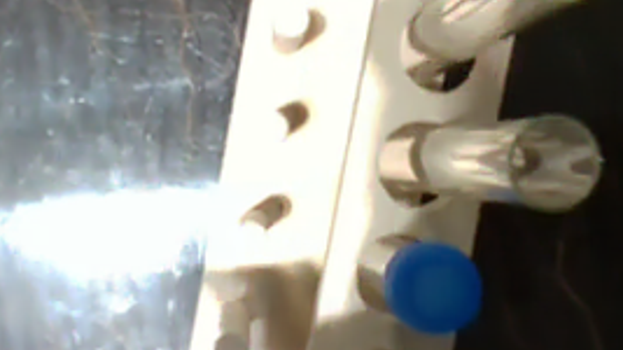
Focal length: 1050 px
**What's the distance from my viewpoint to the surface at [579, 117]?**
35.0 cm

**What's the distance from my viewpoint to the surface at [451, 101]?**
26.3 cm

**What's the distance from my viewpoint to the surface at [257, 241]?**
32.7 cm

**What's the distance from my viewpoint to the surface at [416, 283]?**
23.4 cm

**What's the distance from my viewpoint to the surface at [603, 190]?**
35.0 cm

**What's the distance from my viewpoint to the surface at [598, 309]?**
35.1 cm

